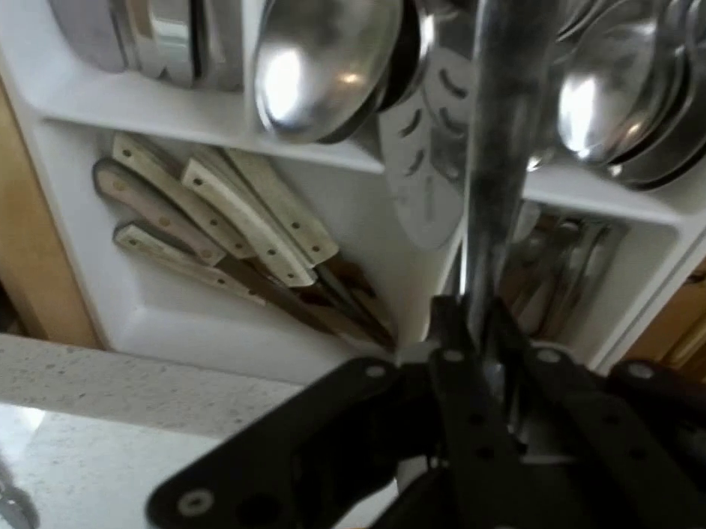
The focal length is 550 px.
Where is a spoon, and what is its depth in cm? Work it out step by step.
Position in the image: (327, 38)
Edges: (255, 71), (384, 71)
Size in pixels = 384 - 255 = 129 px
Physical size ≈ 5.8 cm
Distance from the camera = focal length * physical size / size in pixels = 550 * 5.8 / 129 = 24.7 cm
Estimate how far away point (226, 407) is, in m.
0.282
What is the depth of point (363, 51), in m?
0.239
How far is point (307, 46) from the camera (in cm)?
23.8
